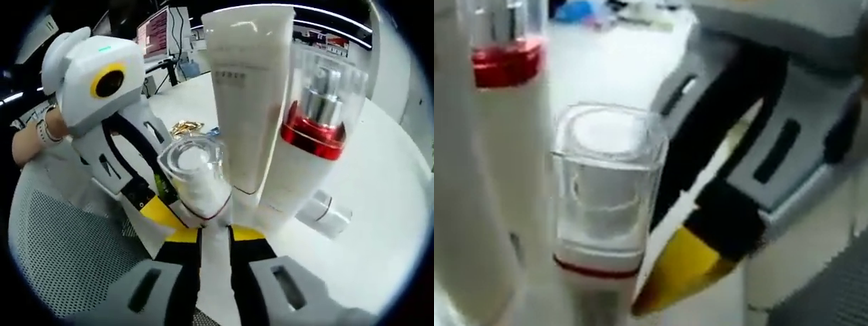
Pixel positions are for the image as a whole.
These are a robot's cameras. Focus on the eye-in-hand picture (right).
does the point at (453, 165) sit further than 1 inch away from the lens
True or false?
True.
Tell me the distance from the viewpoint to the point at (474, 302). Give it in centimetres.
About 9.0 centimetres.
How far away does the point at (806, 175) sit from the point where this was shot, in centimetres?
About 9.2 centimetres.
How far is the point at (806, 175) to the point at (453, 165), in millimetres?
About 108 millimetres.
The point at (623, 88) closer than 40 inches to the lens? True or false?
True.
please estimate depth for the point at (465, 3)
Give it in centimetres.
About 6.8 centimetres.
